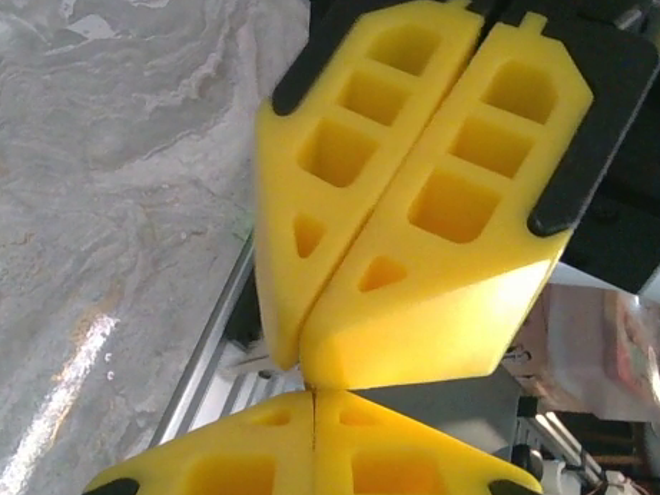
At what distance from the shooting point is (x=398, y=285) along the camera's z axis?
7.8 centimetres

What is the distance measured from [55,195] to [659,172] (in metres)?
0.353

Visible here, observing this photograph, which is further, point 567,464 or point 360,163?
point 567,464

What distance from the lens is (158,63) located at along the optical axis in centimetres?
44.3

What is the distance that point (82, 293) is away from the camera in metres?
0.371

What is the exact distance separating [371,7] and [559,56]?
34 millimetres

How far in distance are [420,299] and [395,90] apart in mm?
36

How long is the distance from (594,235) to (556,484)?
794mm

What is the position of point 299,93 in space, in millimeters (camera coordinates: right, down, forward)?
(-5, -26, 93)

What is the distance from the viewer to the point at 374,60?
3.73 inches

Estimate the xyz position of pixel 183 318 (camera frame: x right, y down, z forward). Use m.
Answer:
(-0.112, 0.054, 0.429)

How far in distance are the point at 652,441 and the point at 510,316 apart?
310.6cm

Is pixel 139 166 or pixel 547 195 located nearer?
pixel 547 195

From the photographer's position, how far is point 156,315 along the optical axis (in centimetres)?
41.1

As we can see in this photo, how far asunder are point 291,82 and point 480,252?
4.3 centimetres

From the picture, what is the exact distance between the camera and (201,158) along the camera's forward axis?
1.517 feet

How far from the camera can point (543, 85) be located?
9.1cm

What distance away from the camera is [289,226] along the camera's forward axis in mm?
83

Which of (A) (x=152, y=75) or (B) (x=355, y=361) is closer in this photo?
(B) (x=355, y=361)

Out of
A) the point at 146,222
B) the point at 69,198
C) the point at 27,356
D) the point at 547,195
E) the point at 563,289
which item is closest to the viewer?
the point at 547,195

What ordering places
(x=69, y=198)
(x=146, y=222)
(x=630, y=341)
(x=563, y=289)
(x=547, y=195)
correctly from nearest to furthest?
1. (x=547, y=195)
2. (x=69, y=198)
3. (x=146, y=222)
4. (x=630, y=341)
5. (x=563, y=289)

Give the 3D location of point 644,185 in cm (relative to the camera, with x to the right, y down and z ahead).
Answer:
(6.9, -1.4, 12.5)

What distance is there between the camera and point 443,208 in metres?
0.088
